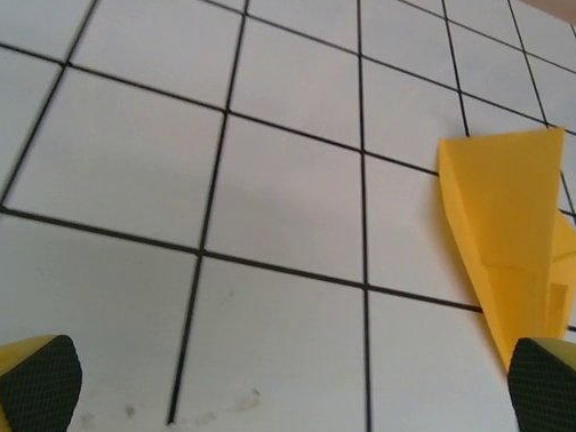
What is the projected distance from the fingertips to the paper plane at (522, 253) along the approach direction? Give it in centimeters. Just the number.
17.1
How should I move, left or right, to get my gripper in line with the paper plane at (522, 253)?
right
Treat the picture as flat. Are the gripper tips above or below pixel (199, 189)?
below
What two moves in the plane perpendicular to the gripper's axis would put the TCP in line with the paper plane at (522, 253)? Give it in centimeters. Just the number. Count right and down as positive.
14.7, 8.8
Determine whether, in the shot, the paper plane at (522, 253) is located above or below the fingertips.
above
